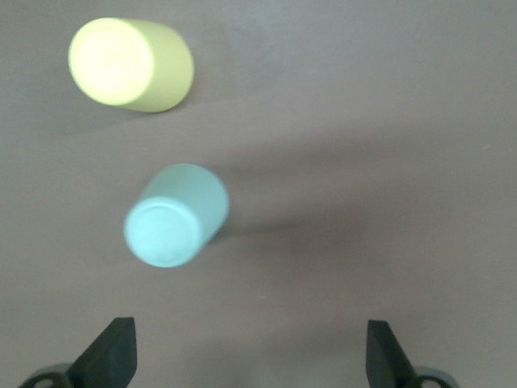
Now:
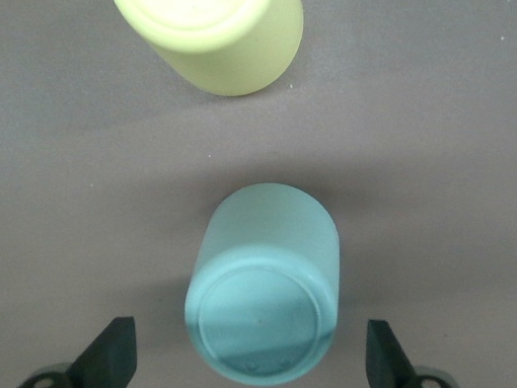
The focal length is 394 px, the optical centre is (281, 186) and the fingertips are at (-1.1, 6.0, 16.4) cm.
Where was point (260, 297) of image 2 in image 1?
[161, 222]
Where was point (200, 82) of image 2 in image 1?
[132, 108]
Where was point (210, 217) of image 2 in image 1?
[148, 184]
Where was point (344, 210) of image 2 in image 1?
[230, 176]
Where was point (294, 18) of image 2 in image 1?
[183, 69]
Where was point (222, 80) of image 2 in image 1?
[144, 108]
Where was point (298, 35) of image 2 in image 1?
[190, 76]
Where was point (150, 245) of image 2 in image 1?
[113, 203]
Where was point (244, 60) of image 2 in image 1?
[150, 101]
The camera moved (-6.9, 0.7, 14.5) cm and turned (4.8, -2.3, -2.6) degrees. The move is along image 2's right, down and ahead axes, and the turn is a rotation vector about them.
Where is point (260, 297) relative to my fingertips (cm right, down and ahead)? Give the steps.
In image 1: (161, 222)
Lens distortion: small
With the camera's turn undone = (161, 222) rotated by (-4.8, 2.3, 2.6) degrees = (175, 250)
Shift in x = 175 - 260 = -85 px
Pixels from centre = 175 - 281 = -106 px
Depth = (focal length * move right - pixels from centre * move ahead) / shift = (394 * (-6.9) - (-106) * 14.5) / (-85) = (-2718.6 - (-1537)) / (-85) = -1181.6 / (-85) = 13.9 cm
Right of the camera = (x - centre x) * depth / focal length = (260 - 281) * 13.9 / 394 = -0.7 cm
Down from the camera = (y - centre y) * depth / focal length = (297 - 186) * 13.9 / 394 = 3.9 cm
Offset = (right, down, depth) - fingertips = (-0.7, 3.9, 13.9) - (-1.1, 6.0, 16.4) = (0.4, -2.1, -2.5) cm
Between the fingers? no
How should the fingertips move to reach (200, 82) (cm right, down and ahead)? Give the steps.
In image 1: (132, 108)
Lens distortion: small
With the camera's turn undone = (132, 108) rotated by (-4.8, 2.3, 2.6) degrees = (155, 137)
Shift in y = 137 - 82 = 55 px
Pixels from centre = 137 - 186 = -49 px
Depth = (focal length * move down - pixels from centre * move ahead) / shift = (394 * 0.7 - (-49) * 14.5) / 55 = (275.8 - (-710.5)) / 55 = 986.3 / 55 = 17.9 cm
Right of the camera = (x - centre x) * depth / focal length = (200 - 281) * 17.9 / 394 = -3.7 cm
Down from the camera = (y - centre y) * depth / focal length = (82 - 186) * 17.9 / 394 = -4.7 cm
Offset = (right, down, depth) - fingertips = (-3.7, -4.7, 17.9) - (-1.1, 6.0, 16.4) = (-2.6, -10.7, 1.5) cm
Between the fingers? no
